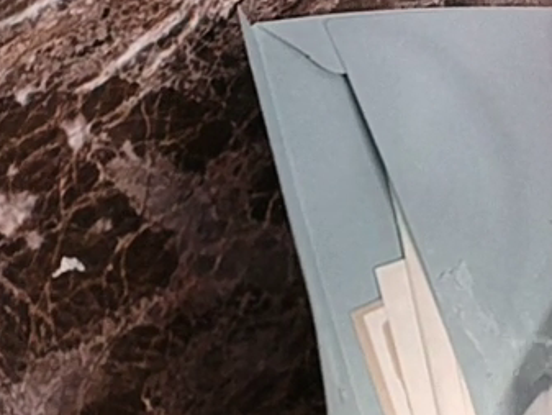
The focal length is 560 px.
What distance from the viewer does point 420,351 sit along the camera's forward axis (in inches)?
4.69

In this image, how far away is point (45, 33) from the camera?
10.5 cm

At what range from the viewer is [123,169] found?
0.351 ft

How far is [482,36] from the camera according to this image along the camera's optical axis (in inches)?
5.44

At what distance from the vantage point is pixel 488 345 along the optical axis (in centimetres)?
12.5

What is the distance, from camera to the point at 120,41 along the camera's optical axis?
4.32 inches

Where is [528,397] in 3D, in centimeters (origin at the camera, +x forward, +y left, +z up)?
(12.7, -6.3, -4.8)

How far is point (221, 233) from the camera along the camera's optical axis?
11.1cm

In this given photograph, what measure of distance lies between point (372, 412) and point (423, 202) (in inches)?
1.89

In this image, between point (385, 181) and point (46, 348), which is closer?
point (46, 348)

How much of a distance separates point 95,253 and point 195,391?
0.033 m

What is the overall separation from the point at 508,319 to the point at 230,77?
87 mm

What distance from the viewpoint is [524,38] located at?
0.471ft

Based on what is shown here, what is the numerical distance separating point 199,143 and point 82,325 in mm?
42

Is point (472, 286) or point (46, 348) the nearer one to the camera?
point (46, 348)

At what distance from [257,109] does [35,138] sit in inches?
1.80

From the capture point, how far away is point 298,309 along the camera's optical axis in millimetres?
114

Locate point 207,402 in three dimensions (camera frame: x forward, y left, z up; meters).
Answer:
(0.106, 0.014, -0.038)

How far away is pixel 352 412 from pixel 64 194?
0.242 ft

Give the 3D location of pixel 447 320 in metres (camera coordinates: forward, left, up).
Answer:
(0.122, -0.039, -0.026)
